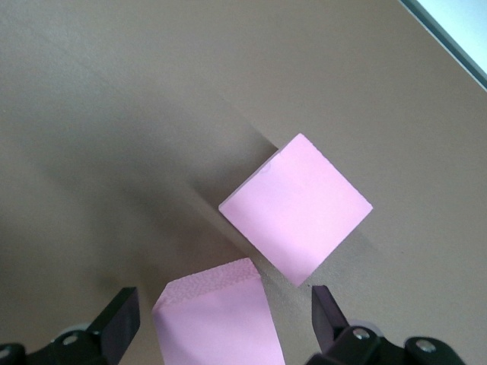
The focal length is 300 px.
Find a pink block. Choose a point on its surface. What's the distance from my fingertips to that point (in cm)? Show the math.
Where the fingertips would meet: at (225, 290), depth ≈ 16.4 cm
Pink block: at (217, 323), depth ≈ 14.8 cm
Forward = object depth - fingertip depth = 14.8 - 16.4 = -1.6 cm
Right of the fingertips ≈ -0.3 cm
Down from the fingertips ≈ 1.1 cm
Total distance = sqrt(forward^2 + right^2 + down^2) = sqrt((-1.6)^2 + (-0.3)^2 + 1.1^2) = 2.0 cm
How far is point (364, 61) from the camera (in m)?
0.228
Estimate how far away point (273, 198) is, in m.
0.157
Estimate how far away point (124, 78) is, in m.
0.210
